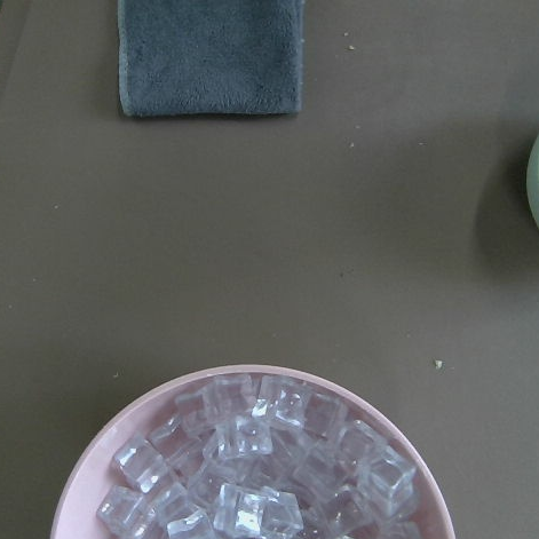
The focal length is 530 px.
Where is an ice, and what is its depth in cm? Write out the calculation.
Position in the image: (191, 532)
Edges: (167, 529), (212, 529)
Size in pixels = 212 - 167 = 45 px
True size ~ 2.6 cm
Depth = focal length * true size / size in pixels = 530 * 2.6 / 45 = 30.6 cm
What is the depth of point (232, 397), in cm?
28.6
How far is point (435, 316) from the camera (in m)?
0.353
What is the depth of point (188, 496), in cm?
30.6
